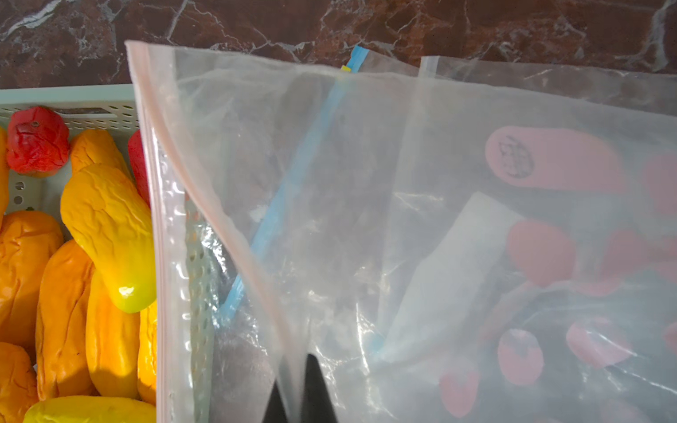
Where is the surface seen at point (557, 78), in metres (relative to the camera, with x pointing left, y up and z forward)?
(-0.164, 0.095, 0.248)

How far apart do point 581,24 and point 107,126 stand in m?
0.415

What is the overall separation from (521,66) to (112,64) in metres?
0.396

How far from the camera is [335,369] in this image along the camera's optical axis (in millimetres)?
258

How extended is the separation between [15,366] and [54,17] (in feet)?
1.164

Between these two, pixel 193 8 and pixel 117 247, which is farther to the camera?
pixel 193 8

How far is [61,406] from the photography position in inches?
8.34

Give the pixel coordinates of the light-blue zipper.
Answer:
[285,200]

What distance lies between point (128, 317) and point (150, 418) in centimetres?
7.5

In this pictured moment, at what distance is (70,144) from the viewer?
24.7 centimetres

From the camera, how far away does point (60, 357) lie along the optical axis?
23.4 centimetres

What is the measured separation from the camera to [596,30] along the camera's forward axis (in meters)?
0.249

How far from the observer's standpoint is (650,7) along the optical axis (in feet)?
0.808

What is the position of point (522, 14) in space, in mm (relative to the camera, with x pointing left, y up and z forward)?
(-144, 147, 254)

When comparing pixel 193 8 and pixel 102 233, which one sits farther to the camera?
pixel 193 8

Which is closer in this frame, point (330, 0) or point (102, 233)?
point (102, 233)

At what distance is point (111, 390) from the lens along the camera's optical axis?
0.235 m

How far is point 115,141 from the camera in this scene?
0.273 meters
